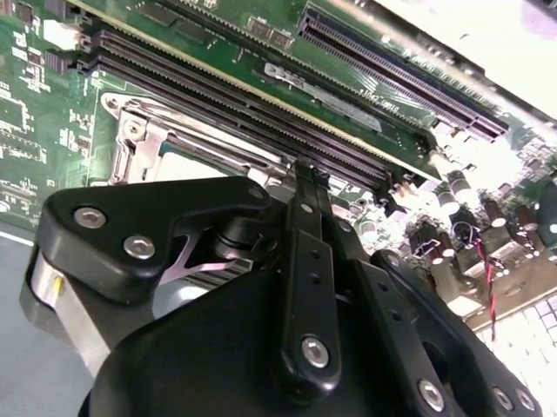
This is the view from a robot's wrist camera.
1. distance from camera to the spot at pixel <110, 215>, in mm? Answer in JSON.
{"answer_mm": 76}
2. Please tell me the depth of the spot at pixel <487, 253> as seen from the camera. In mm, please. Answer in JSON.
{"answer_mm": 174}
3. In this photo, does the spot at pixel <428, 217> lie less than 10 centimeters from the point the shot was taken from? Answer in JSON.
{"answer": false}
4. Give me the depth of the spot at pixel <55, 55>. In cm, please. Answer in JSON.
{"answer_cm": 11.9}
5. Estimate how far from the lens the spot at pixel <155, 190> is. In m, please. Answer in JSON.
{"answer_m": 0.090}
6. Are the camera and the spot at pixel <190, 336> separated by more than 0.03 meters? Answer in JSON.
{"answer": true}
